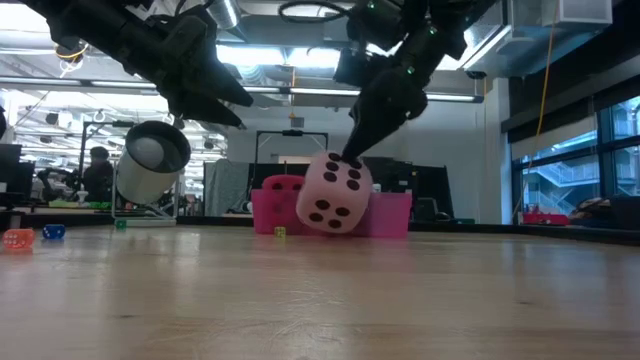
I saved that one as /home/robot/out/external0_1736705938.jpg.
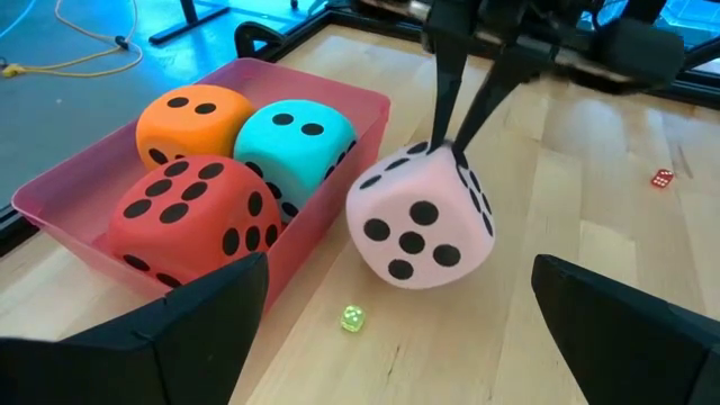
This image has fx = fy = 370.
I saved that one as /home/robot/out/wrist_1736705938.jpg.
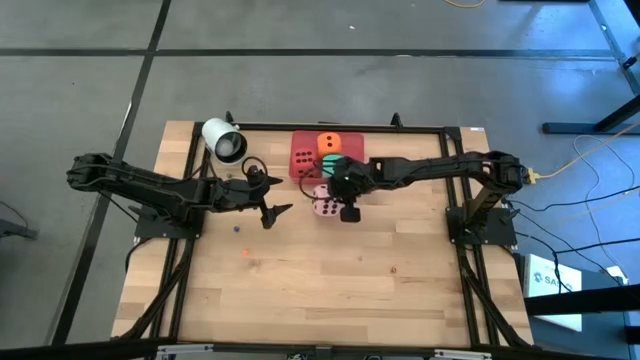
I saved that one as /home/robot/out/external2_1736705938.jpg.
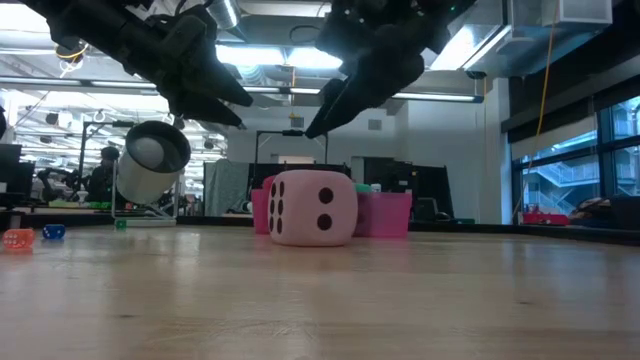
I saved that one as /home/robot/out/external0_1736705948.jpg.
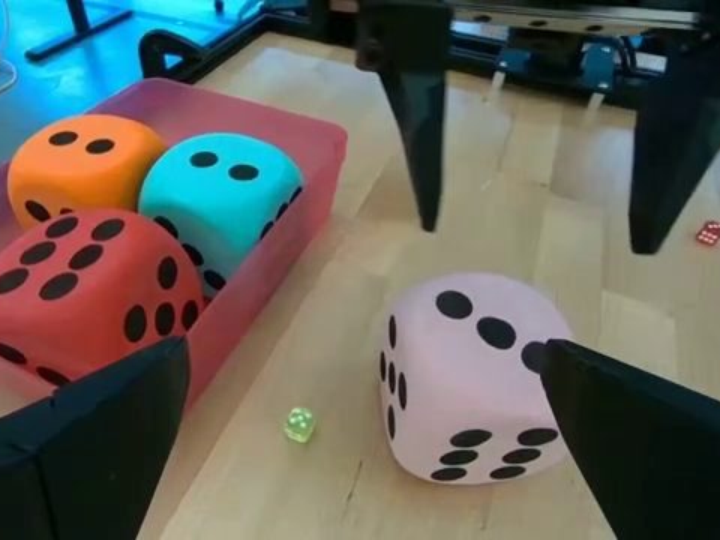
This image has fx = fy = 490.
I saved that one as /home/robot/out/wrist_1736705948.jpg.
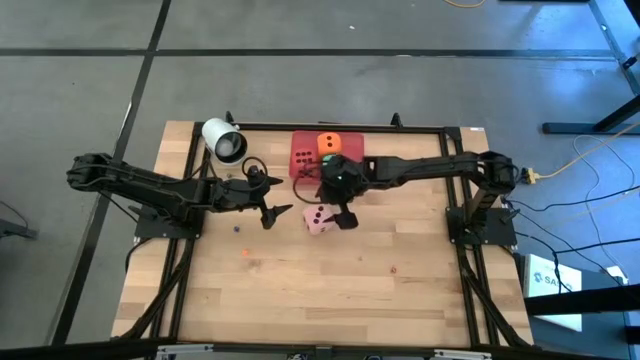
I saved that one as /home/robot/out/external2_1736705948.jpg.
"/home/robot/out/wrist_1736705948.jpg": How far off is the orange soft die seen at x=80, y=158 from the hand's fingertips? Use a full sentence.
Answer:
The distance separating the orange soft die seen at x=80, y=158 from the fingertips is 9.5 in.
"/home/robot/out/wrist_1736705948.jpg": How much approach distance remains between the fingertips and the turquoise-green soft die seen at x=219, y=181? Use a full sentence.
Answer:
Only counting the approach direction, the turquoise-green soft die seen at x=219, y=181 is forward of the fingertip plane by 7.1 in.
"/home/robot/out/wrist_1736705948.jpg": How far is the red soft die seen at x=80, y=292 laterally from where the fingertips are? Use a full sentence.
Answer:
For the fingers to line up with the red soft die seen at x=80, y=292, the hand should shift 4.2 in to the left.
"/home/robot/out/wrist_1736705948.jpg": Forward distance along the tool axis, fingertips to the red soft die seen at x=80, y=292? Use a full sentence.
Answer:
Depth-wise, along the approach, the red soft die seen at x=80, y=292 lies in front of the fingers by 3.4 in.
